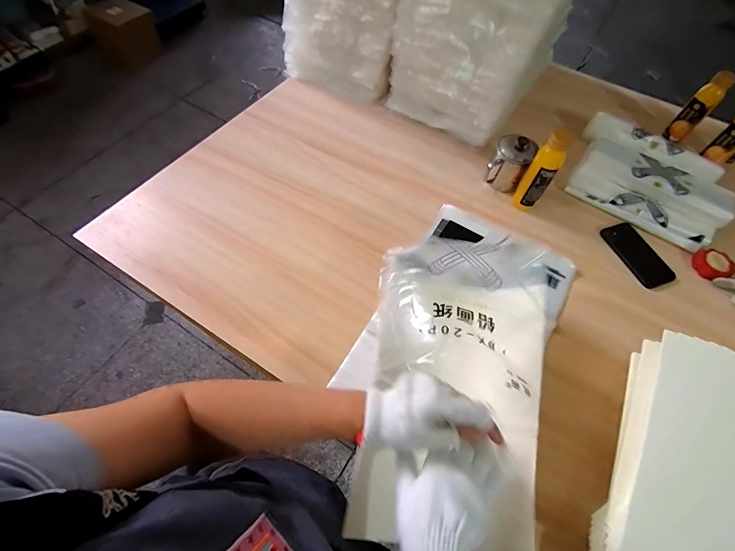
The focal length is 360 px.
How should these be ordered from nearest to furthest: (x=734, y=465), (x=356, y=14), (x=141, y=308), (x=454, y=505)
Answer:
(x=454, y=505)
(x=734, y=465)
(x=356, y=14)
(x=141, y=308)

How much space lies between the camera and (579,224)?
0.767 metres

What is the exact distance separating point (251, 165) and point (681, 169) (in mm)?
950

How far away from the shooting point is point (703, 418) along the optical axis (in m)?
0.501

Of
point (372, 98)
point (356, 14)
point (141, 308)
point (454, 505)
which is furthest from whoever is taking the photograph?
point (141, 308)

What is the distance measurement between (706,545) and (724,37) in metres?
2.613

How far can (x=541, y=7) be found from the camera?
0.576 meters

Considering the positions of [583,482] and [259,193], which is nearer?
[583,482]

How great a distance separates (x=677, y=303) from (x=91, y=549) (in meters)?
0.880

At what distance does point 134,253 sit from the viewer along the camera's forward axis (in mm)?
690

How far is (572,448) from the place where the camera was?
54.3 cm

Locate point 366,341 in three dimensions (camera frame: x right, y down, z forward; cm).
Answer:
(-0.2, 11.2, 61.0)

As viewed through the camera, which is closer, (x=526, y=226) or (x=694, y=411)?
(x=694, y=411)

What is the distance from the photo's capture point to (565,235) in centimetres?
75.6

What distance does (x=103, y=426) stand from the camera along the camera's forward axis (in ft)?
0.944

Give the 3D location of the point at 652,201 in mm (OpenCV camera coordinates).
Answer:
(591, -154, 743)

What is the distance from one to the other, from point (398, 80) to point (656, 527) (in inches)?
36.43

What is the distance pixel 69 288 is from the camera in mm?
1489

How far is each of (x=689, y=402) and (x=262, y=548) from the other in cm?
59.6

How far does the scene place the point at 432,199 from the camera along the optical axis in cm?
78.0

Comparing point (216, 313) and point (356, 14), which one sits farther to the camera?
point (356, 14)

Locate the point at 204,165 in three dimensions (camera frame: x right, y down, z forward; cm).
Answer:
(-36.0, -24.4, 79.3)

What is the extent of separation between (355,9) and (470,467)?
0.855 meters
